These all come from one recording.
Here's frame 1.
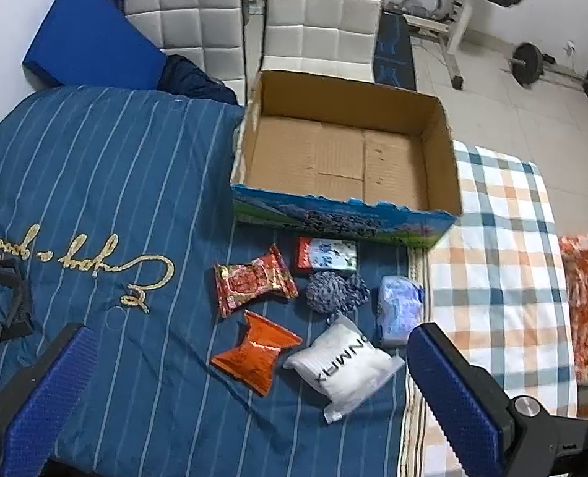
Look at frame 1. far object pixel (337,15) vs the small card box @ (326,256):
pixel (337,15)
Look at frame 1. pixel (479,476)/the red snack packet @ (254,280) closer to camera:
pixel (479,476)
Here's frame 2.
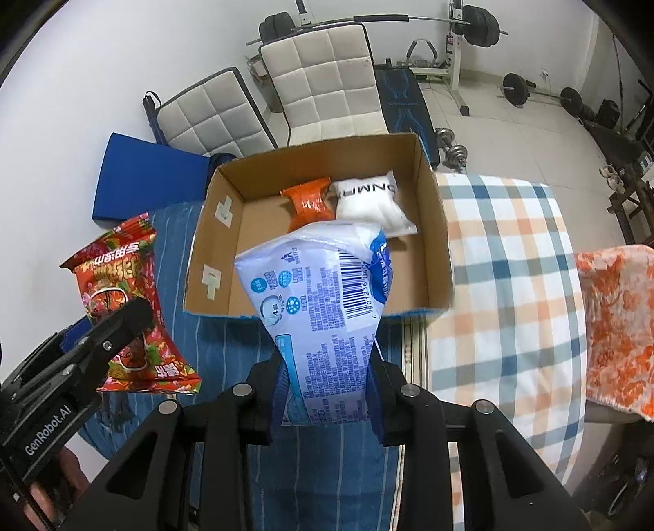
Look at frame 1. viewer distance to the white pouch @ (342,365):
46.3 cm
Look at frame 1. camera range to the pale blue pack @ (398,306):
52.4 cm
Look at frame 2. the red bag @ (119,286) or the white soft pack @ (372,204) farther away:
the white soft pack
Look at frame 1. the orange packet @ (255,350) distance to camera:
49.5 cm
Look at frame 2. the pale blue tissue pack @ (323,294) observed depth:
9.3 cm
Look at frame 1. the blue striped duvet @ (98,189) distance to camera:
58.3 cm
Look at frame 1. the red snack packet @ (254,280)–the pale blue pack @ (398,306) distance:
20.9 cm
